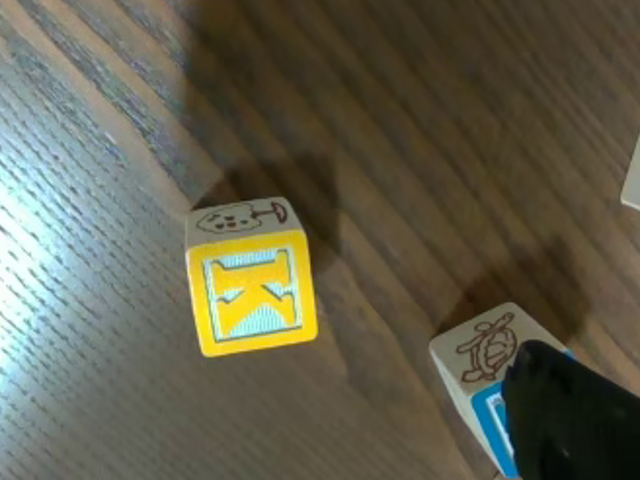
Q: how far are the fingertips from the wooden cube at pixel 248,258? approx 60 millimetres
